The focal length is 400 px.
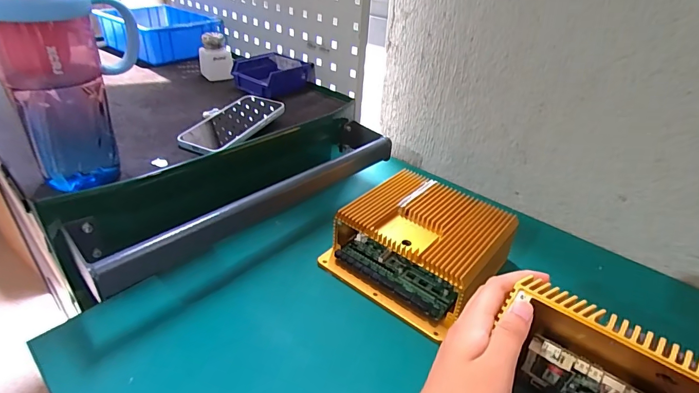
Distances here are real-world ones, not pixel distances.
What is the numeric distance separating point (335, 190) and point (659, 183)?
0.455 metres

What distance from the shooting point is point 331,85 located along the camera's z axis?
27.67 inches

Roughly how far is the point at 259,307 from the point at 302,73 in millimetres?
430

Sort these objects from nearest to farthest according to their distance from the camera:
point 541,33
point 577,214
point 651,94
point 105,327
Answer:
point 105,327
point 651,94
point 541,33
point 577,214

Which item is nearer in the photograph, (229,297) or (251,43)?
(229,297)

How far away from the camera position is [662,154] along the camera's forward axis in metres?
0.484

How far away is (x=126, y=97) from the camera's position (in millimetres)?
619

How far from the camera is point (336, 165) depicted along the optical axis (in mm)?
587

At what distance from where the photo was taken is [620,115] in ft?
1.624

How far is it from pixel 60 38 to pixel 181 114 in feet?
0.814

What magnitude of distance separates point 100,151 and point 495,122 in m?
0.531

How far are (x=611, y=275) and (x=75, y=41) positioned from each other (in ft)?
2.194

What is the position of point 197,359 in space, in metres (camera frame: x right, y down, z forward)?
(-0.154, 0.165, 0.408)

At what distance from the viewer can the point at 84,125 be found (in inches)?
15.19

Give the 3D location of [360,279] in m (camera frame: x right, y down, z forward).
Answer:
(0.013, 0.101, 0.487)

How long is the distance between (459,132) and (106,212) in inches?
20.40

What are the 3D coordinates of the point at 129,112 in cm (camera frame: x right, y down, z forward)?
(-32.0, -12.2, 57.7)

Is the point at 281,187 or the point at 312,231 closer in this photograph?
the point at 281,187

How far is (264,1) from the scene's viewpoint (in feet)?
2.380

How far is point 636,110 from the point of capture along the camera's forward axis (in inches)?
18.98

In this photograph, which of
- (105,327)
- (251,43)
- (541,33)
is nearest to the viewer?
(105,327)

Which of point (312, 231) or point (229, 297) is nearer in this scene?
point (229, 297)

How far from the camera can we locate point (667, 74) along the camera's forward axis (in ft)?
1.474
